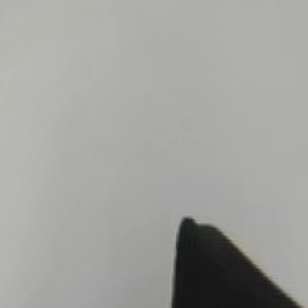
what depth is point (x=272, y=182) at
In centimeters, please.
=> It's 39.8 centimeters away.
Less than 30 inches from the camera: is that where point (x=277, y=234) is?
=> yep
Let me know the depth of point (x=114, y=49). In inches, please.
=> Maybe 16.9 inches.
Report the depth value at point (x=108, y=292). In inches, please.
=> About 13.8 inches from the camera.
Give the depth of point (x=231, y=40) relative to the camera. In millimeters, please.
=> Somewhere near 446 millimeters.
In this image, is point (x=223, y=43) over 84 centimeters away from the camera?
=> nope
